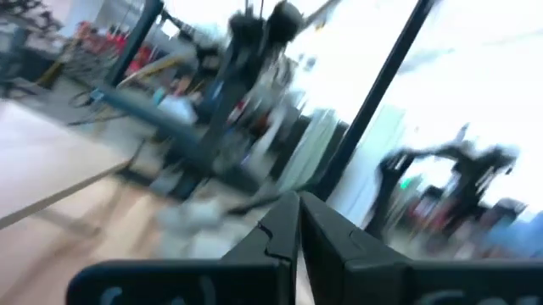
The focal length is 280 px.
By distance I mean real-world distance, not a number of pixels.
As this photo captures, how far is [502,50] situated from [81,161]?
3.635 metres

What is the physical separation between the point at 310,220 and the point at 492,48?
3.665 m

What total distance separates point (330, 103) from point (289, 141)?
0.690m

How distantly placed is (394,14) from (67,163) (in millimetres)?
3649

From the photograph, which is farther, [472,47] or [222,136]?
[472,47]

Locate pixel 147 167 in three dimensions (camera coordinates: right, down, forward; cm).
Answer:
(-38.3, 3.7, 82.7)

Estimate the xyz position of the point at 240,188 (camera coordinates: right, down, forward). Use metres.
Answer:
(-0.135, 0.136, 1.114)

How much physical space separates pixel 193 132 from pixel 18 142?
784 mm

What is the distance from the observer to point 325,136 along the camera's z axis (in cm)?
326.4

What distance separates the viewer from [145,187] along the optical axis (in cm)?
71.1

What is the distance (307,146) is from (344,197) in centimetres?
101.7

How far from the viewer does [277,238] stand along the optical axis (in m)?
0.067

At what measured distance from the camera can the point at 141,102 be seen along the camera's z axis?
109.3cm

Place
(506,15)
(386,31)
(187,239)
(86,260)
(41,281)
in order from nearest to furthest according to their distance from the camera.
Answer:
1. (41,281)
2. (86,260)
3. (187,239)
4. (506,15)
5. (386,31)

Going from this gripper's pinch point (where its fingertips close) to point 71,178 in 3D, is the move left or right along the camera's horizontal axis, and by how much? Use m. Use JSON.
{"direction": "left", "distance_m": 0.226}

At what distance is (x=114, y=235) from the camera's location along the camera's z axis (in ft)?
1.573

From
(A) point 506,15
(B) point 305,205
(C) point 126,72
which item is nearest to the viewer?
(B) point 305,205

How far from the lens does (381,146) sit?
363.0 centimetres

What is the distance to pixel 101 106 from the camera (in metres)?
1.005

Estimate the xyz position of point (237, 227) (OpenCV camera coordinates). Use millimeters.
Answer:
(-98, 192, 729)

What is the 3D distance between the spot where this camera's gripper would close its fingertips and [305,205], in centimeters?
2.0

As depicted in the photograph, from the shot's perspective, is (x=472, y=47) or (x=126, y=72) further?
(x=472, y=47)

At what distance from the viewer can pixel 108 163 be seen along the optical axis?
37.6 centimetres

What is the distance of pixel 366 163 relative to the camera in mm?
3696

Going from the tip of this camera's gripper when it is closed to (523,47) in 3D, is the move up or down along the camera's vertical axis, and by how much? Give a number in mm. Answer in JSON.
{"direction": "up", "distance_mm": 1042}

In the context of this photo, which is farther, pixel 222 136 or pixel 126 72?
pixel 126 72

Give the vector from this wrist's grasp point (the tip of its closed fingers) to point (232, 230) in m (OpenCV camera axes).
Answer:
(-0.115, 0.172, 0.581)
